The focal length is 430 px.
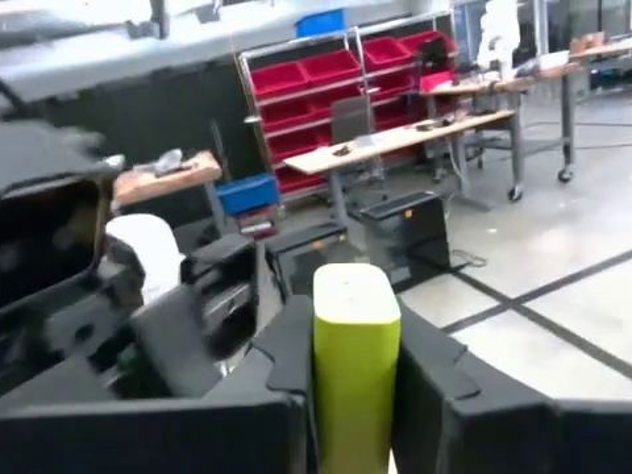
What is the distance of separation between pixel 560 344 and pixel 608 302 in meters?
0.44

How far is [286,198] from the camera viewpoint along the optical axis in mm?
4539

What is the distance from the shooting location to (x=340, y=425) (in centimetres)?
7.8

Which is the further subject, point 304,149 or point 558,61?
point 304,149

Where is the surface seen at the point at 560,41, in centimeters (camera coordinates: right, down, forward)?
(272.1, -217.8, 474.6)

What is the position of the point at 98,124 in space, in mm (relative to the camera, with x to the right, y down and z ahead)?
(-2177, -1123, 4181)

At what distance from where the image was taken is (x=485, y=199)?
3912 mm

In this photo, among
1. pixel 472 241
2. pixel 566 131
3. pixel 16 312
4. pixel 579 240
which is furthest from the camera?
pixel 566 131

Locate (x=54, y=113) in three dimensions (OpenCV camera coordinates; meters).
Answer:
(-2.567, -1.207, 4.093)

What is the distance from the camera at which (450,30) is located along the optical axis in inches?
184.21

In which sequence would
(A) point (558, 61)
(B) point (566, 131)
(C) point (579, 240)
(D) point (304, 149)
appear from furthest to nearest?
(D) point (304, 149) > (B) point (566, 131) > (A) point (558, 61) > (C) point (579, 240)

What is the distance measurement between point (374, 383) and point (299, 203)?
4.49 meters

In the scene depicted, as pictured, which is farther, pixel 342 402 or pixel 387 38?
pixel 387 38

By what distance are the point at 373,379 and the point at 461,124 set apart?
3.71m

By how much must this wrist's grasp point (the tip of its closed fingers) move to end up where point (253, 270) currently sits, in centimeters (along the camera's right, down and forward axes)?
(-4.0, -0.2, 10.2)

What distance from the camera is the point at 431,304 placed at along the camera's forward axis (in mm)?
2572

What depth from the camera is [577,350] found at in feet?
6.51

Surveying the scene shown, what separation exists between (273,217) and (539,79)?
2558mm

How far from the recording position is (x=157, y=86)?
4.28 m

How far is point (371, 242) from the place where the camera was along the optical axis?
2.83 metres

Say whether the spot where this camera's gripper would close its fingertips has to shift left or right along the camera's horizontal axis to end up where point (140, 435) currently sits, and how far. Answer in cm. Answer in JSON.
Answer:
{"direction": "left", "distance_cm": 2.3}

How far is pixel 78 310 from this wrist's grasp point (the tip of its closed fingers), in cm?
10.1

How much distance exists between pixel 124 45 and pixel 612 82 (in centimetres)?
595.7

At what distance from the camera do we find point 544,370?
191.4cm

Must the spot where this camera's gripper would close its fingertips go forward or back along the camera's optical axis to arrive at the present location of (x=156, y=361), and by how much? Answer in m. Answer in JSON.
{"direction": "forward", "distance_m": 0.031}

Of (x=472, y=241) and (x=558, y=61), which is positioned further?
(x=558, y=61)

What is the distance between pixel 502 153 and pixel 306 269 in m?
3.47
